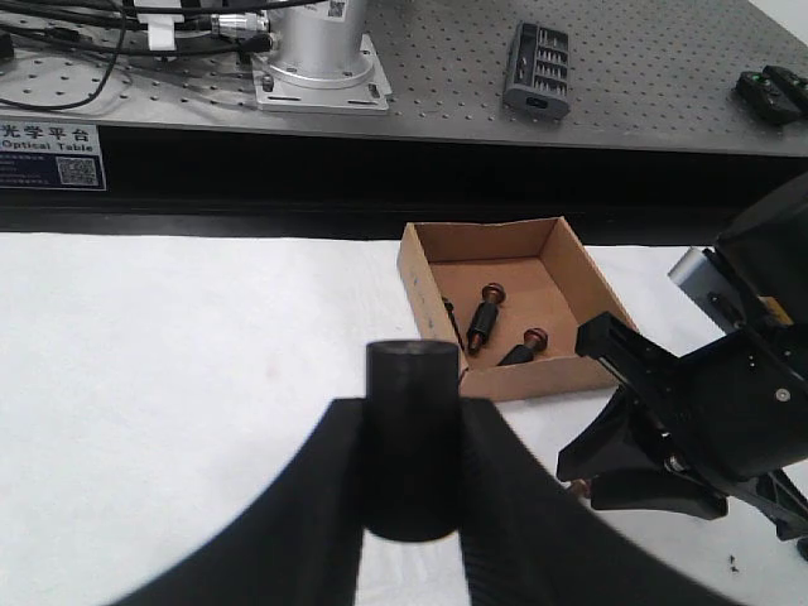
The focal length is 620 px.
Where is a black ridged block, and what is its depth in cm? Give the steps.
Location: (539, 70)
Endpoints: (507, 67), (567, 75)
Size in the image = √((567 − 507)² + (75 − 67)²) = 61 px
Real size ≈ 6.8 cm
Depth = focal length × real size / size in the image = 620 × 6.8 / 61 = 69.1 cm
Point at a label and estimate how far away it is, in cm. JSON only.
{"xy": [49, 154], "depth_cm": 53.1}
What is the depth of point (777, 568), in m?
0.408
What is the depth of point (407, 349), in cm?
11.0
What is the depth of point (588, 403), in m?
0.472
